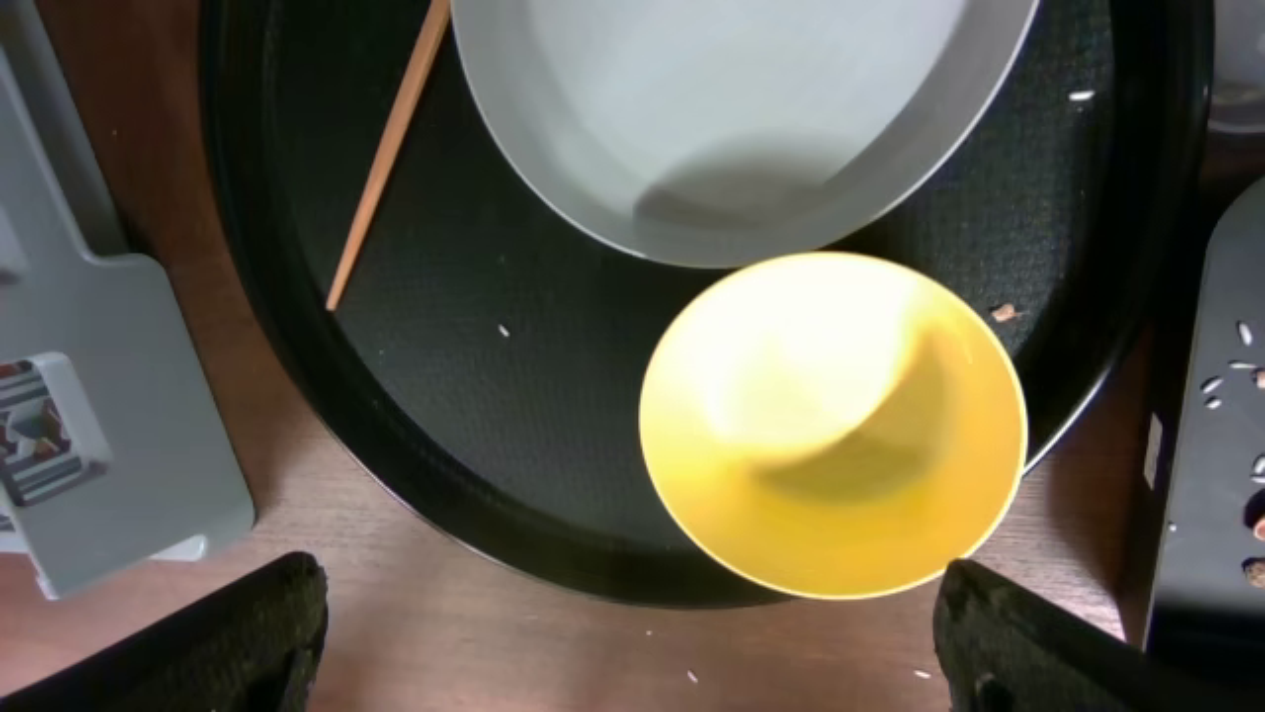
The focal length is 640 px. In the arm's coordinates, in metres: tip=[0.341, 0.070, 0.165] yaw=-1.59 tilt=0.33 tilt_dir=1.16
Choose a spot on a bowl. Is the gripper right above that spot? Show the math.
Bowl: pixel (831, 424)
Where the gripper would land: (756, 325)
Gap right in the image ≈ 0.031 m
Gap up in the image ≈ -0.038 m
Image right, in the arm's axes = (cos(yaw), sin(yaw)) = (cos(-1.59), sin(-1.59)) = (-0.019, -1.000)
Image up, in the arm's axes = (-sin(yaw), cos(yaw)) = (1.000, -0.019)
Move = gap right × image right + gap up × image up = 0.031 × (-0.019, -1.000) + (-0.038) × (1.000, -0.019) = (-0.039, -0.030) m
Target = tip + move = (0.341, 0.070) + (-0.039, -0.030) = (0.302, 0.040) m
Length of the move = √((-0.039)² + (-0.030)²) = 0.049 m
Lined up (within 0.02 m)? 0.049 ≥ 0.02, so no
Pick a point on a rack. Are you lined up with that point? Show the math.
Rack: pixel (99, 396)
Where the gripper would land: (756, 325)
Gap right in the image ≈ -0.307 m
Gap up in the image ≈ -0.052 m
Image right, in the arm's axes = (cos(yaw), sin(yaw)) = (cos(-1.59), sin(-1.59)) = (-0.019, -1.000)
Image up, in the arm's axes = (-sin(yaw), cos(yaw)) = (1.000, -0.019)
Move = gap right × image right + gap up × image up = -0.307 × (-0.019, -1.000) + (-0.052) × (1.000, -0.019) = (-0.046, 0.308) m
Target = tip + move = (0.341, 0.070) + (-0.046, 0.308) = (0.295, 0.378) m
Length of the move = √((-0.046)² + 0.308²) = 0.311 m
Lined up (within 0.02 m)? 0.311 ≥ 0.02, so no
